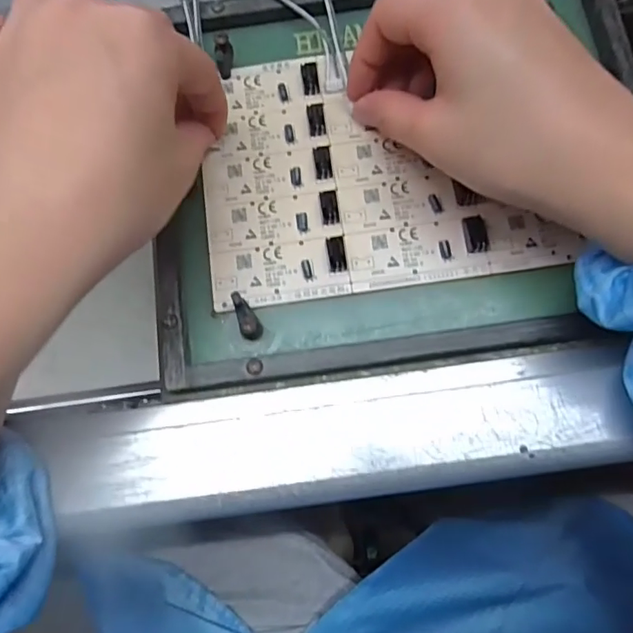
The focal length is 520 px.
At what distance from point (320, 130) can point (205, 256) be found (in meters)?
0.085

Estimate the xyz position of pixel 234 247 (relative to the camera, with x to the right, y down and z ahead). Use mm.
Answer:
(-39, -33, 248)

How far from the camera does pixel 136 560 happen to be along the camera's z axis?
404 mm

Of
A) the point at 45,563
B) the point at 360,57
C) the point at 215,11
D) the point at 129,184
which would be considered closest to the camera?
the point at 129,184

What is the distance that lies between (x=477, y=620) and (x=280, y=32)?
417mm

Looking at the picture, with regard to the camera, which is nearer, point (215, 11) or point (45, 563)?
point (45, 563)

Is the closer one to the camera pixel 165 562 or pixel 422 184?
pixel 422 184

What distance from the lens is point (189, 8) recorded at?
265 mm

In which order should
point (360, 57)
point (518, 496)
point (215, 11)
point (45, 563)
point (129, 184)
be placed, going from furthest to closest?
point (518, 496) > point (215, 11) > point (360, 57) > point (45, 563) > point (129, 184)

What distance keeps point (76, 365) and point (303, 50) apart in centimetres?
24.3

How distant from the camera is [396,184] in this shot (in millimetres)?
251

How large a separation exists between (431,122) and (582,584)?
401 millimetres

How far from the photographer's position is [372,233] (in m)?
0.246

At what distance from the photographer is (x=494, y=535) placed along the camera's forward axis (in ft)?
1.565

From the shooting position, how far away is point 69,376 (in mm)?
342

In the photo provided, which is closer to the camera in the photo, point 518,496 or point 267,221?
point 267,221

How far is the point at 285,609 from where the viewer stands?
410 mm

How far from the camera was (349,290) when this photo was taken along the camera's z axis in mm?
241

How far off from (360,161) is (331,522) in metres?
0.543

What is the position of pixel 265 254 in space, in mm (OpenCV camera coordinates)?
(-24, -30, 247)

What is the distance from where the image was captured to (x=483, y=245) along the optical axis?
240mm

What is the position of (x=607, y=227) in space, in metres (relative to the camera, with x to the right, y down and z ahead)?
(0.102, -0.031, 0.180)
